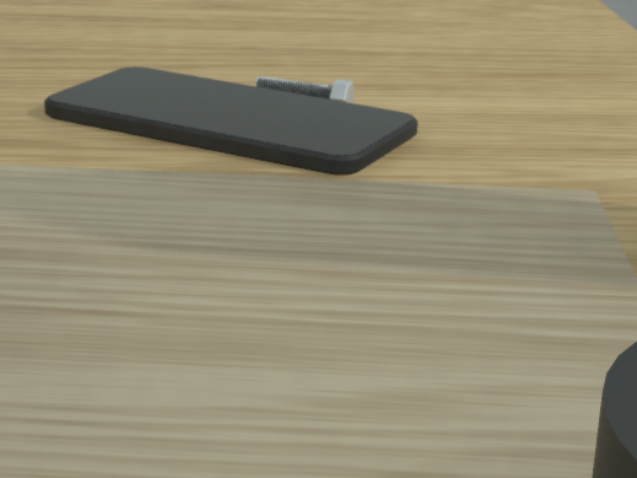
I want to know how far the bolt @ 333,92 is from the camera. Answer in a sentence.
The bolt @ 333,92 lies at roughly 647 mm from the camera.
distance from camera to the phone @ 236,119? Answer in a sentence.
The phone @ 236,119 has a depth from the camera of 603 mm.
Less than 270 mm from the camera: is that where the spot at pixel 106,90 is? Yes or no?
no
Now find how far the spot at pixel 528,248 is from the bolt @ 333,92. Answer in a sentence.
In the real scene, the bolt @ 333,92 and the spot at pixel 528,248 are separated by 175 mm, point to point.
